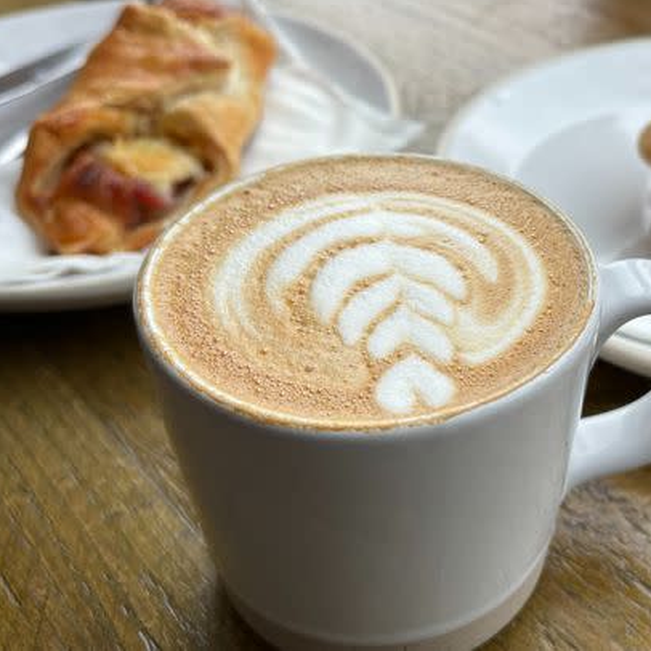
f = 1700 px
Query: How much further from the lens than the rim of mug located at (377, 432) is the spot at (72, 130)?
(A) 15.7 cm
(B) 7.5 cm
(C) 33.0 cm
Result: A
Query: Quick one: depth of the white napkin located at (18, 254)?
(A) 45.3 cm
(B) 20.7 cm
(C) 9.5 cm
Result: A
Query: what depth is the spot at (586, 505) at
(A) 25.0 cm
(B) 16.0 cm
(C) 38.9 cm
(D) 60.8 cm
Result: C
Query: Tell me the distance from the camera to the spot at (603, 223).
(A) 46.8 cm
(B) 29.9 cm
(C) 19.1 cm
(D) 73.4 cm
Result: A
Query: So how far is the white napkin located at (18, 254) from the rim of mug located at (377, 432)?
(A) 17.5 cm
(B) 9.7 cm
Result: A
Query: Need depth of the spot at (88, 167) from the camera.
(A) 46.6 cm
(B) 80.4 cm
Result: A
